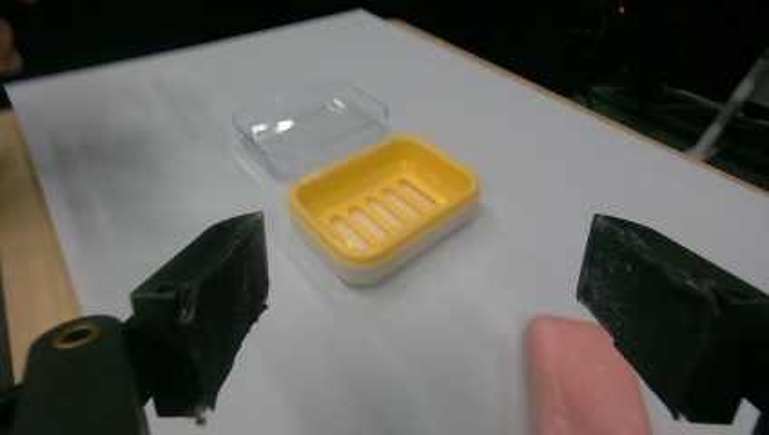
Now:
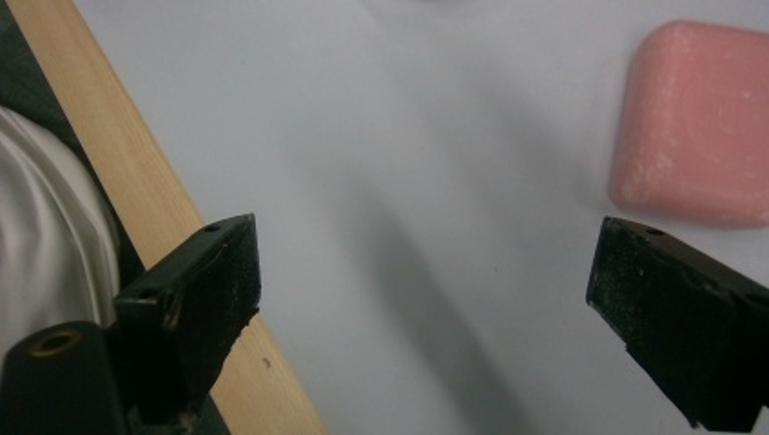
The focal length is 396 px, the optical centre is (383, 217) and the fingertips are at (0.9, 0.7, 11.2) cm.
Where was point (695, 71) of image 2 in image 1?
[563, 351]
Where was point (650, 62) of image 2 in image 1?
[533, 343]
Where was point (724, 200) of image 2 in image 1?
out of view
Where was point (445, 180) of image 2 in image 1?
out of view
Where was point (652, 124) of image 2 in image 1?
[546, 393]
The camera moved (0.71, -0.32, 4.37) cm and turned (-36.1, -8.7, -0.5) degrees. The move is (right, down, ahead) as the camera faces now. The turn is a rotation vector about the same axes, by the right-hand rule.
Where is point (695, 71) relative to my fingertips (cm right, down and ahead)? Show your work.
Match in image 1: (563, 351)
Lens distortion: small
With the camera's turn undone = (563, 351) rotated by (36.1, 8.7, 0.5) degrees = (640, 95)
Parallax in x = 640 − 695 = -55 px
Pixels from centre = 640 − 383 = 257 px
Depth = (focal length × move right − pixels from centre × move ahead) / parallax = (396 × 0.71 − 257 × 4.37) / (-55) = (281.16 − 1123.09) / (-55) = -841.93 / (-55) = 15.3 cm
Right of the camera ≈ 12.2 cm
Down from the camera ≈ -5.7 cm
Offset = (right, down, depth) − fingertips = (12.2, -5.7, 15.3) − (0.9, 0.7, 11.2) = (11.3, -6.4, 4.1) cm
Between the fingers? no
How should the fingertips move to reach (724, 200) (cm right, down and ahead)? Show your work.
Match in image 1: out of view, so can't triangulate
Depth ≈ 14.1 cm
Right of the camera ≈ 12.3 cm
Down from the camera ≈ -0.6 cm
Offset = (right, down, depth) − fingertips = (12.3, -0.6, 14.1) − (0.9, 0.7, 11.2) = (11.4, -1.3, 2.9) cm
Between the fingers? no
